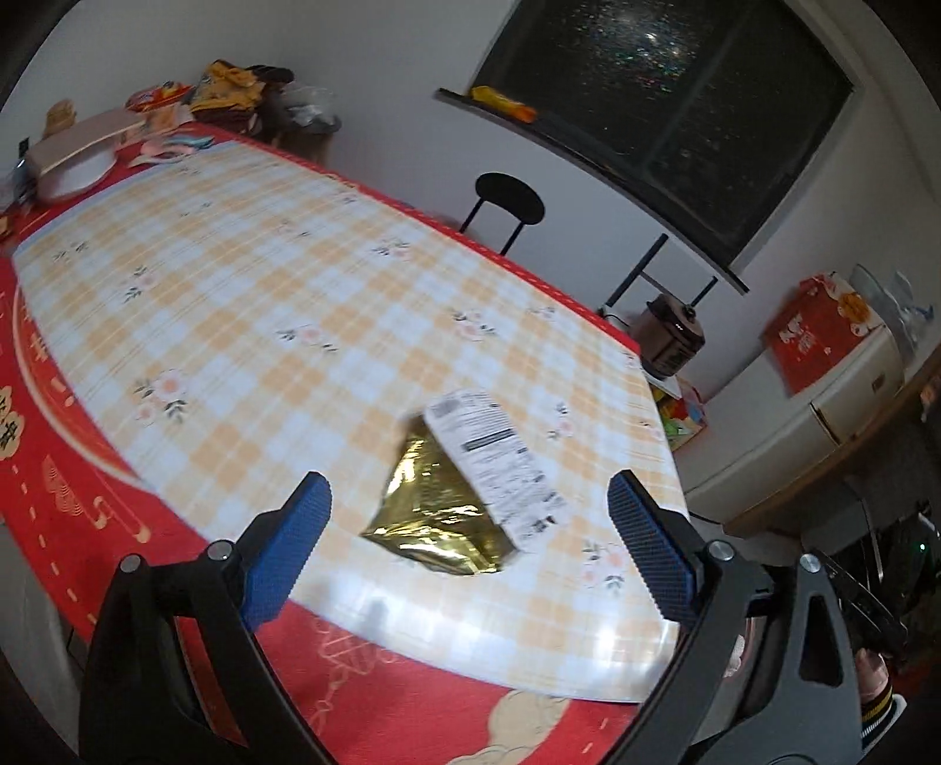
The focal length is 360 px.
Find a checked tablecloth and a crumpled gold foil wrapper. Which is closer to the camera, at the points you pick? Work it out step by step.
Checked tablecloth: at (247, 306), depth ~ 34.7 cm
Crumpled gold foil wrapper: at (433, 512), depth ~ 28.0 cm
Depths: 28.0 < 34.7
Closer: crumpled gold foil wrapper
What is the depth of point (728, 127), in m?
0.963
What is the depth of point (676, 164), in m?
1.161
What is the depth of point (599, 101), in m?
1.046
